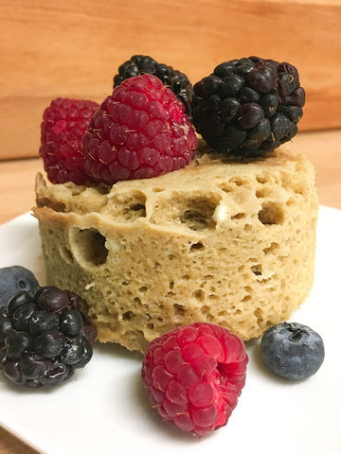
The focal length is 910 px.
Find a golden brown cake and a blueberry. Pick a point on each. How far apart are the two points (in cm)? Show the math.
Golden brown cake: at (185, 246), depth ≈ 21.6 cm
Blueberry: at (293, 350), depth ≈ 21.6 cm
Difference in the image plane ≈ 3.6 cm
Depth difference = 21.6 - 21.6 = 0.0 cm
Straight-line distance = √(difference in the image plane² + depth difference²) = √(3.6² + 0.0²) = 3.6 cm
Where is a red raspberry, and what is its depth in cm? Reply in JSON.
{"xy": [138, 132], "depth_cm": 21.9}
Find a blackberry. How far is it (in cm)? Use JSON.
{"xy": [248, 106], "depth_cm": 22.4}
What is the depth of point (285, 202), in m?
0.226
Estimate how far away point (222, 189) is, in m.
0.224
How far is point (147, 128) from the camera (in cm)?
21.9
